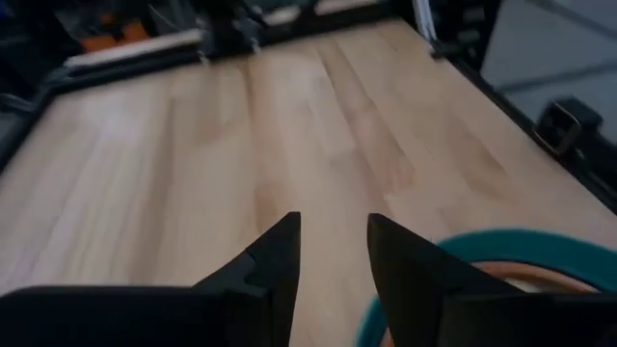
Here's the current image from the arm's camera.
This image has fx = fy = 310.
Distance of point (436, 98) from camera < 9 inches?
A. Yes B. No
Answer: B. No
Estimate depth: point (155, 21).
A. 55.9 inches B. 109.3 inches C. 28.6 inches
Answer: B. 109.3 inches
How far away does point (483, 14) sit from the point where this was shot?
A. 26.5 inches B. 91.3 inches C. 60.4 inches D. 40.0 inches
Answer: A. 26.5 inches
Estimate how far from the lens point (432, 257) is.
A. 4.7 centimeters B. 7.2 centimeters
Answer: B. 7.2 centimeters
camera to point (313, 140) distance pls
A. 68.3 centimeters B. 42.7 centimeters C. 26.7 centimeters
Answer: B. 42.7 centimeters
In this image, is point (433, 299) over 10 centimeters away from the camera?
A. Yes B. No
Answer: B. No
